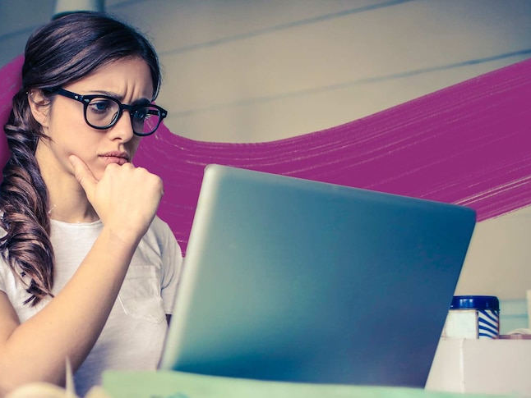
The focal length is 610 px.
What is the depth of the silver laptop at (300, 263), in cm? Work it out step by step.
Opposite edges: (183, 265), (449, 311)
Actual span ≈ 28.8 cm
Span in the image = √((449 − 183)² + (311 − 265)²) = 270 px
Depth = focal length × actual span / span in the image = 610 × 28.8 / 270 = 65.1 cm
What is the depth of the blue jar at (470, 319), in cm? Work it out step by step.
Opposite edges: (445, 320), (499, 319)
Actual span ≈ 12.1 cm
Span in the image = √((499 − 445)² + (320 − 319)²) = 54 px
Depth = focal length × actual span / span in the image = 610 × 12.1 / 54 = 136.7 cm
